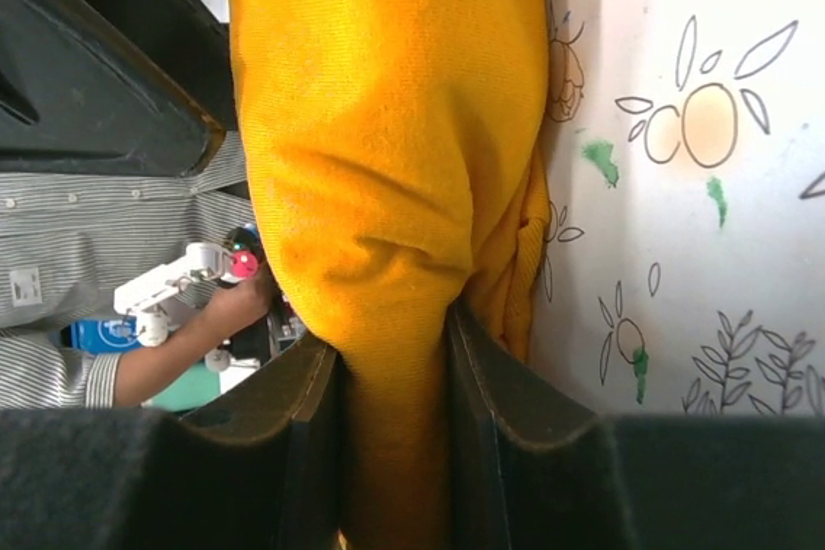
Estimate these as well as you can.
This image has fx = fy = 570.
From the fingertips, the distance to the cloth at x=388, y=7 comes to 7.8 cm.
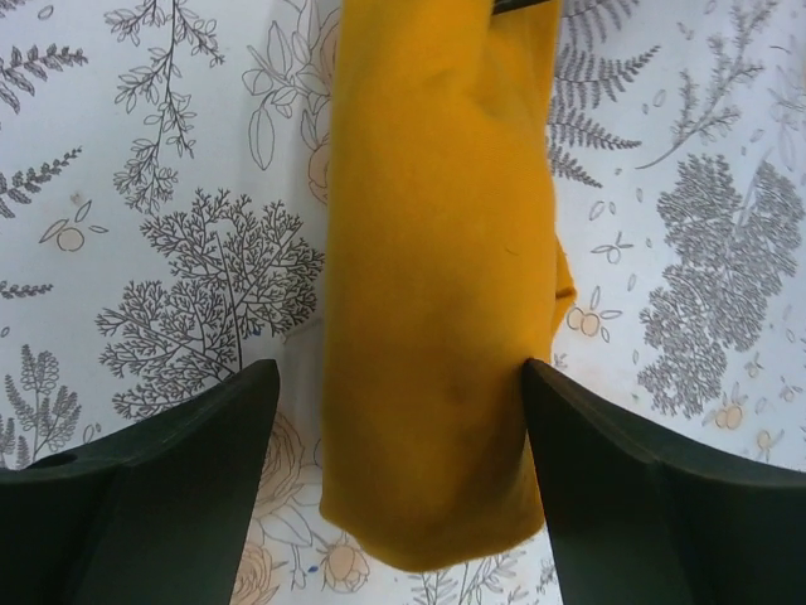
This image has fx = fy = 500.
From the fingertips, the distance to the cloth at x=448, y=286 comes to 3.5 cm.
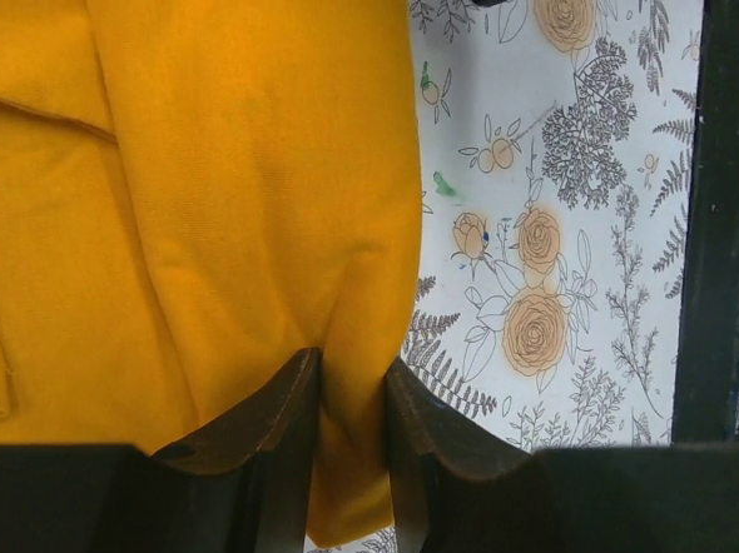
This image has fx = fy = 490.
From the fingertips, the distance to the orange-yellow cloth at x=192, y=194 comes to 6.6 cm.
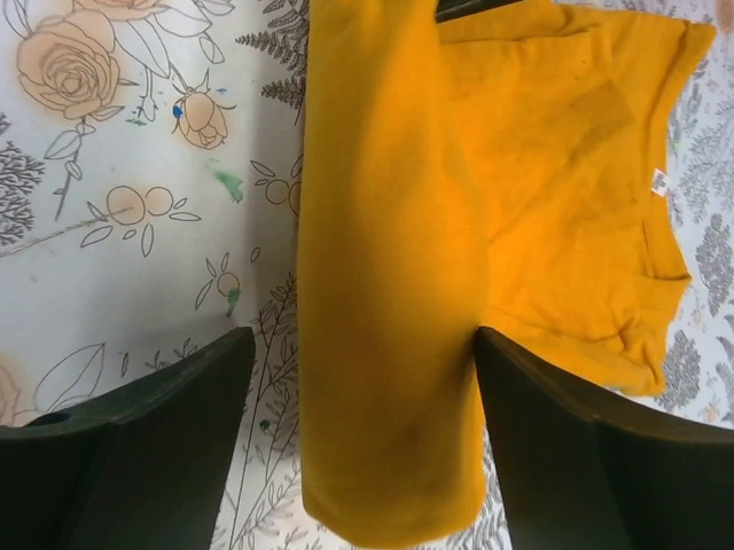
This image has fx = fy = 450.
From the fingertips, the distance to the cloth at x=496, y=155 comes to 12.3 cm.
